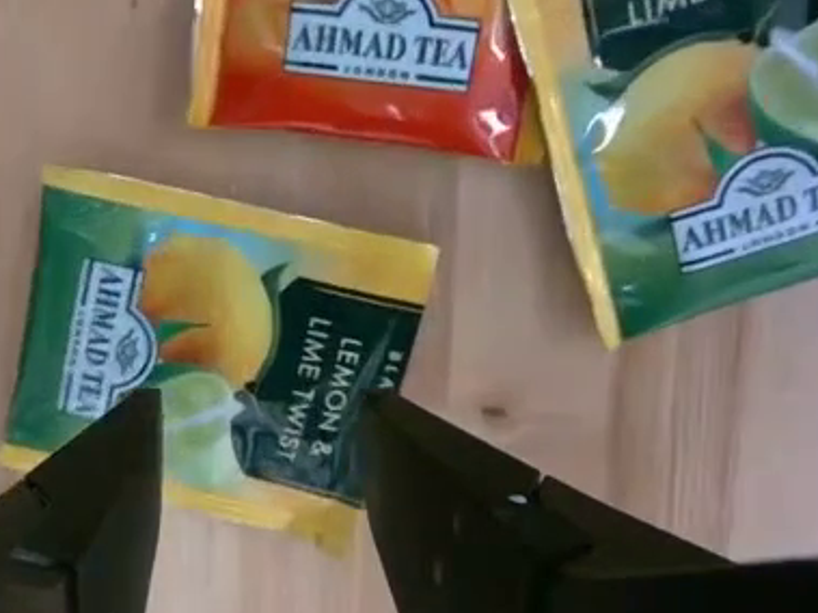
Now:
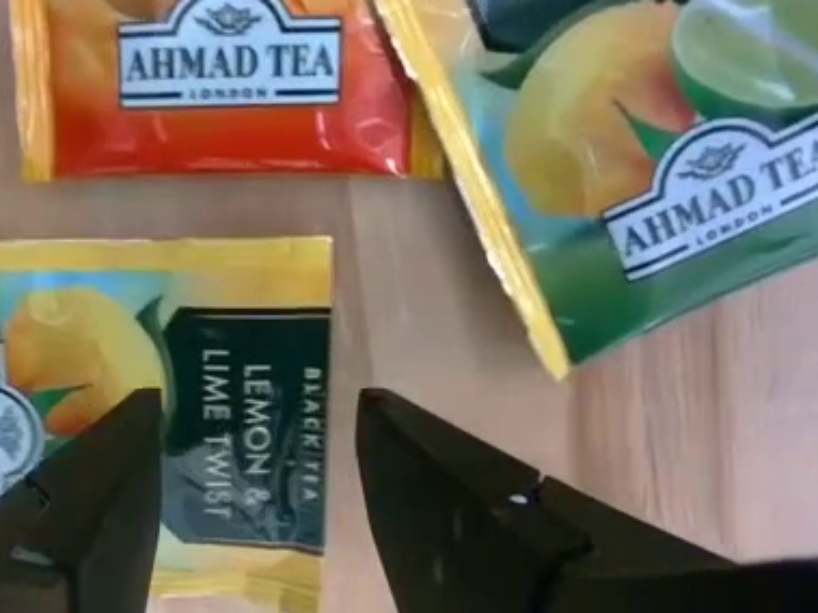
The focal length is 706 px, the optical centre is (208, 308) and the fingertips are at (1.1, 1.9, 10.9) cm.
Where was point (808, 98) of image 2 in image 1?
out of view
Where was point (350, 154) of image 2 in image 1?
[467, 137]
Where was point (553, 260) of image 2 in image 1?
[622, 247]
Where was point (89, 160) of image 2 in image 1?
[244, 114]
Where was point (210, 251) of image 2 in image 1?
[335, 235]
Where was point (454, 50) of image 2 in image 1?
[568, 61]
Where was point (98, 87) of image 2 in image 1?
[265, 52]
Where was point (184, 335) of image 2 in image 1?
[297, 301]
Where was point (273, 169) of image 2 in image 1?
[400, 141]
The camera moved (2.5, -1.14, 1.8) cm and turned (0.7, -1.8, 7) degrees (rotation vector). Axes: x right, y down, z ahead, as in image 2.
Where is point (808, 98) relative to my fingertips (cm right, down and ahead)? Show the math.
Same point in image 1: out of view, so can't triangulate
Depth ≈ 9.8 cm
Right of the camera ≈ 8.5 cm
Down from the camera ≈ -3.0 cm
Offset = (right, down, depth) - fingertips = (8.5, -3.0, 9.8) - (1.1, 1.9, 10.9) = (7.4, -4.9, -1.1) cm
If I closed now, would that point be between the fingertips? no
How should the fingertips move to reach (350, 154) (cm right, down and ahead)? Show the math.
Same point in image 1: (467, 137)
Lens distortion: small
With the camera's turn undone = (467, 137) rotated by (-0.7, 1.8, -7) degrees = (469, 112)
Shift in x = 469 - 350 = 119 px
Pixels from centre = 469 - 208 = 261 px
Depth = (focal length · move right - pixels from centre · move ahead) / shift = (706 · 2.5 - 261 · 1.8) / 119 = (1765 - 469.8) / 119 = 1295.2 / 119 = 10.9 cm
Right of the camera = (x - centre x) · depth / focal length = (350 - 208) · 10.9 / 706 = 2.2 cm
Down from the camera = (y - centre y) · depth / focal length = (154 - 308) · 10.9 / 706 = -2.4 cm
Offset = (right, down, depth) - fingertips = (2.2, -2.4, 10.9) - (1.1, 1.9, 10.9) = (1.1, -4.3, 0.0) cm
If I closed now, would that point be between the fingertips? no
